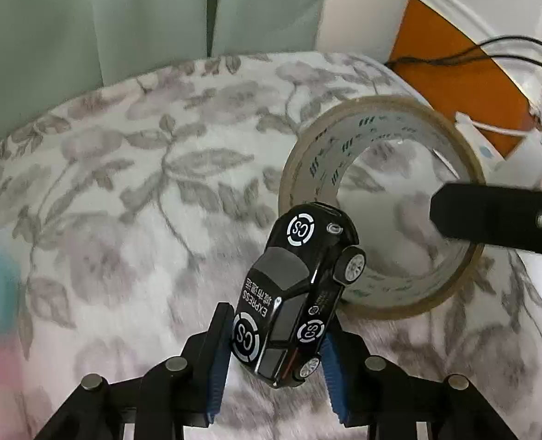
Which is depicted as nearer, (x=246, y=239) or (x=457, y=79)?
(x=246, y=239)

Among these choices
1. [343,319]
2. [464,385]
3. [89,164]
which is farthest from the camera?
[89,164]

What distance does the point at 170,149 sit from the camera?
0.196m

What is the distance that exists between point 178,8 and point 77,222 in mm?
192

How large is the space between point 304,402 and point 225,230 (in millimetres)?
103

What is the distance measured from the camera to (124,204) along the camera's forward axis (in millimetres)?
169

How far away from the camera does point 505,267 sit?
0.156 meters

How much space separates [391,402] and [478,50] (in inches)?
10.81

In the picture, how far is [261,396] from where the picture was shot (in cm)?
11.5

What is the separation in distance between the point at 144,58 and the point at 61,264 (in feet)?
0.642

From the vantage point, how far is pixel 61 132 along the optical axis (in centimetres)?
20.8

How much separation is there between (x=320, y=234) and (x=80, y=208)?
16.7 cm

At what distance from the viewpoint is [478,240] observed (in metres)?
0.072

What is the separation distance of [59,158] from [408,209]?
0.280m

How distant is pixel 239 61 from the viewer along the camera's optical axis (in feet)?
0.864

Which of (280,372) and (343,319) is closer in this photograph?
(280,372)

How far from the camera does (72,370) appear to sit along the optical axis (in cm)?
11.1

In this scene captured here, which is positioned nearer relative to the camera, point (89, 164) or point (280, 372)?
point (280, 372)

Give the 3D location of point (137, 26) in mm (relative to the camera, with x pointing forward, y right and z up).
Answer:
(183, -114, 169)

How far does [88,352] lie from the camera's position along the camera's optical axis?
0.388 feet

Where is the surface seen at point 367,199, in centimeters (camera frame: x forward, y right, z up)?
(18.0, 6.3, 1.4)

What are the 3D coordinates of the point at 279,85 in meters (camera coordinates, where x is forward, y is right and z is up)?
(0.247, 0.008, 0.127)

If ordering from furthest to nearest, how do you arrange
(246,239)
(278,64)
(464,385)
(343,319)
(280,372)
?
(278,64) → (246,239) → (343,319) → (280,372) → (464,385)
